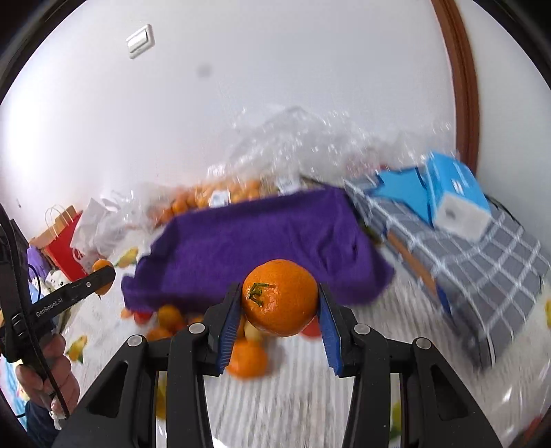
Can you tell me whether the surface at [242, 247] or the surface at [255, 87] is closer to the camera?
That's the surface at [242, 247].

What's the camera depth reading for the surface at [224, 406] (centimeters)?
Close to 14.7 centimetres.

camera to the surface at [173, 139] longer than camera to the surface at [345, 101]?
yes

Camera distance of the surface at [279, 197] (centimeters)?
Somewhere near 37.3 centimetres.

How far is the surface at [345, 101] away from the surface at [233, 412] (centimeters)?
I get 56.8 centimetres.

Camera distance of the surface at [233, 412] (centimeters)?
I'd say 14.1 centimetres.

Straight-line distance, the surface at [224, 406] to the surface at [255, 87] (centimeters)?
About 56.1 centimetres apart.

